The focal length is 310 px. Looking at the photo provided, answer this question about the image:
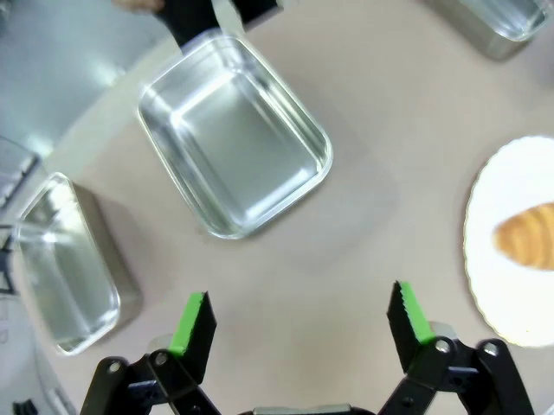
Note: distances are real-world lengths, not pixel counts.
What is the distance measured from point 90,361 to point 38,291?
10.9 centimetres

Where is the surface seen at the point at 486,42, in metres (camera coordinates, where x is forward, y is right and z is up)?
(0.266, 0.240, 0.195)

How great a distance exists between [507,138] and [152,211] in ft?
1.31

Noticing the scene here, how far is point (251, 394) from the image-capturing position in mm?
284

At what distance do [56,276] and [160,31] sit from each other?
1652 millimetres

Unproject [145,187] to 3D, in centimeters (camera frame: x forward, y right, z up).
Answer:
(33.2, -14.7, 2.8)

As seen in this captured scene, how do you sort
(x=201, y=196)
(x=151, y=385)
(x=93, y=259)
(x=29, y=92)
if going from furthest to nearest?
1. (x=29, y=92)
2. (x=93, y=259)
3. (x=201, y=196)
4. (x=151, y=385)

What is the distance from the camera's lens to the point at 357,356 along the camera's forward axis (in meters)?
0.27

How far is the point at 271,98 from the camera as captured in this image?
315 mm

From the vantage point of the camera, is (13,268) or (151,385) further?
(13,268)

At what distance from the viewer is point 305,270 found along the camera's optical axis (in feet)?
0.96

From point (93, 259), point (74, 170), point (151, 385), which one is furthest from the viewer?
point (74, 170)

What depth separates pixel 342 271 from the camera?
287 mm

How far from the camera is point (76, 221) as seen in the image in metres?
0.34

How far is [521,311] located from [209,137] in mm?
377

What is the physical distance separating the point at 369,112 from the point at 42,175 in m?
1.93

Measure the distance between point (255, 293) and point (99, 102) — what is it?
5.562 ft

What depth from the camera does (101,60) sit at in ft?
5.08

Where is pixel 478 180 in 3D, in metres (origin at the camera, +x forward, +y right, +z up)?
(0.261, 0.195, 0.031)

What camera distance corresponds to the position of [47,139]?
1545mm

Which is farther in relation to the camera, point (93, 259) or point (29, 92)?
point (29, 92)

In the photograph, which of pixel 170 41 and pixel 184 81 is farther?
pixel 170 41

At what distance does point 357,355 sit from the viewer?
0.27 m
